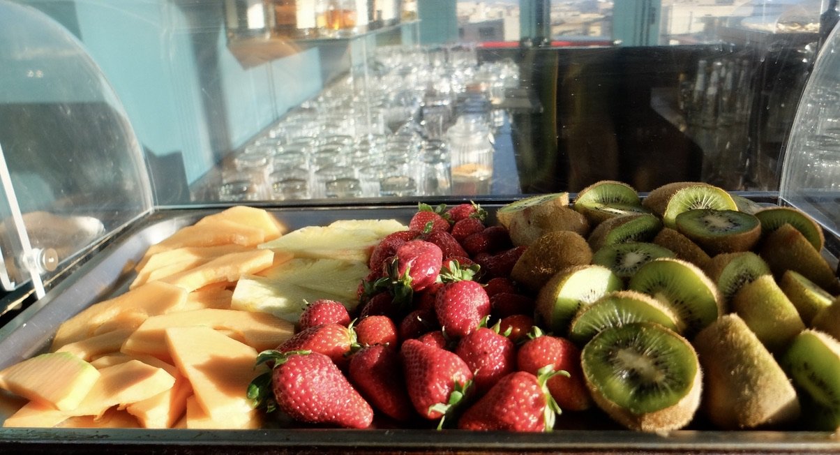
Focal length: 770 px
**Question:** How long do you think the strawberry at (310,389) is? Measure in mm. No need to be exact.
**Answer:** roughly 50 millimeters

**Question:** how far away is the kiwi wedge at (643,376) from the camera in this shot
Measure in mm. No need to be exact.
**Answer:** roughly 288 millimeters

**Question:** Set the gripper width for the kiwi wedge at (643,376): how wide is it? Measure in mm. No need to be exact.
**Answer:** roughly 48 millimeters

